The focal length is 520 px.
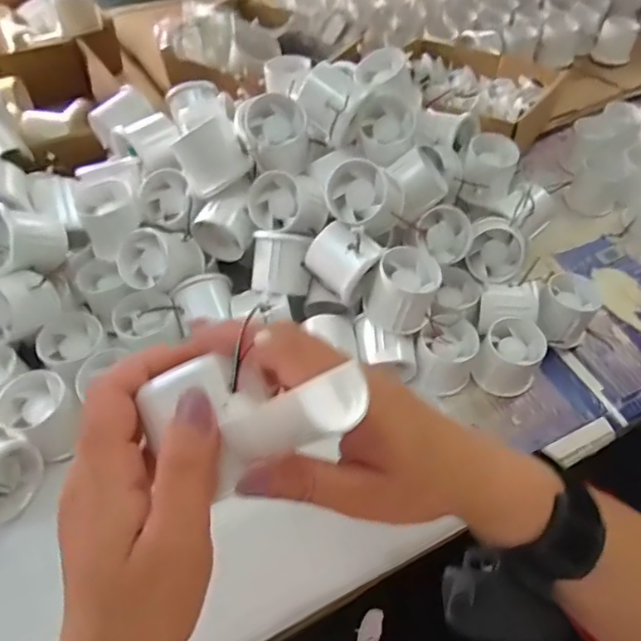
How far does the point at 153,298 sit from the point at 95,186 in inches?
4.34

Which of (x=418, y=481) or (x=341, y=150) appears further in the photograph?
(x=341, y=150)

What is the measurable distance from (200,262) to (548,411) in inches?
13.44

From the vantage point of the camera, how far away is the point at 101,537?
7.55 inches

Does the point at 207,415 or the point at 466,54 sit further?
the point at 466,54

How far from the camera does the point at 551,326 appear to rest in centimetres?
47.0

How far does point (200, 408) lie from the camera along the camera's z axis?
204 mm

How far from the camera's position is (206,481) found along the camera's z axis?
203mm

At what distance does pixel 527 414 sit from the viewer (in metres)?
0.446

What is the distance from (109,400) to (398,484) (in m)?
0.124

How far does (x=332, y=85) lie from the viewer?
1.495 ft

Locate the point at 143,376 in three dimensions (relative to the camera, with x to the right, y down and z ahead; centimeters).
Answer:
(-7.5, 2.4, 22.2)

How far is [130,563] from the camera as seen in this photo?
0.614ft

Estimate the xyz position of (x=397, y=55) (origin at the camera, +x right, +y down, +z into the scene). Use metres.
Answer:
(0.075, -0.252, 0.503)

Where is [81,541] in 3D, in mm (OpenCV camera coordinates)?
(-89, 84, 195)

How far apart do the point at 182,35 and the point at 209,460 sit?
0.670 meters

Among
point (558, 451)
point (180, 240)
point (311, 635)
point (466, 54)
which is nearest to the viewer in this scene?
point (558, 451)

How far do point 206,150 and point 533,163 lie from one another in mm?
453

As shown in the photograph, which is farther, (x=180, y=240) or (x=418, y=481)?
(x=180, y=240)

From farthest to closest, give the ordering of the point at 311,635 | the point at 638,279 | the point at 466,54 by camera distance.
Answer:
1. the point at 311,635
2. the point at 466,54
3. the point at 638,279

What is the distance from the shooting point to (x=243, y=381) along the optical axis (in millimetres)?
226

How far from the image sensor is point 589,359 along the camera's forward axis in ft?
1.581

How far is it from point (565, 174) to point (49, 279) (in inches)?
23.60
